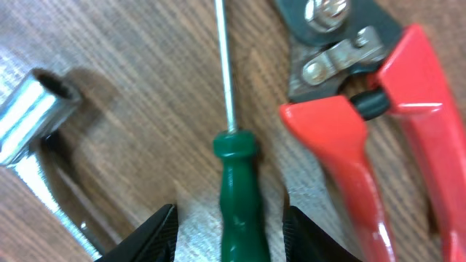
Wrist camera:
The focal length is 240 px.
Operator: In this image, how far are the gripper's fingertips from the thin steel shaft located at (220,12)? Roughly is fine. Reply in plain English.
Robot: The distance separating the thin steel shaft located at (220,12) from the fingertips is 8 centimetres.
